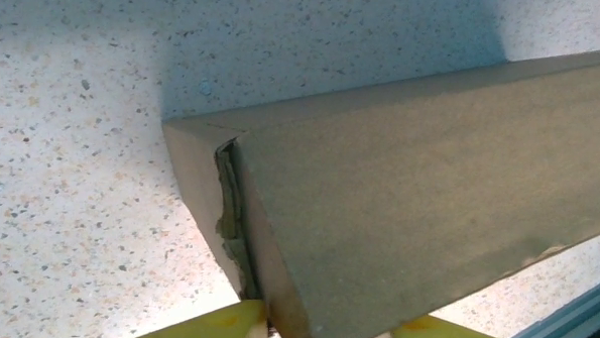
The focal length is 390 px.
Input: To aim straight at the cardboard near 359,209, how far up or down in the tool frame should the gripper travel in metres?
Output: 0.029 up
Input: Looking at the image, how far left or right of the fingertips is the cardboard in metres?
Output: 0.008 right
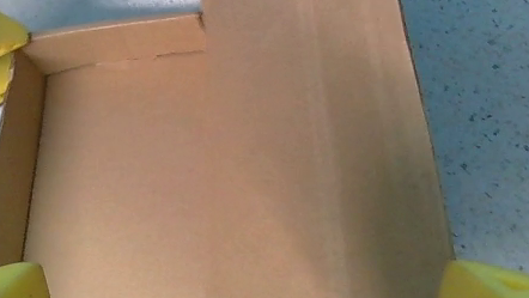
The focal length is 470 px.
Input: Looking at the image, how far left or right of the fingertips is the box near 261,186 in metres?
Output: 0.010 right
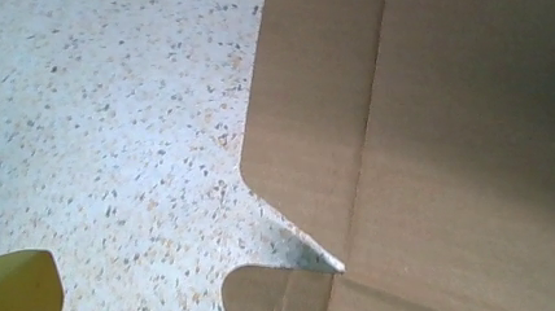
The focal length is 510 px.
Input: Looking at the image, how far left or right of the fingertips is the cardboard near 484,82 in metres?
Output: 0.059 right
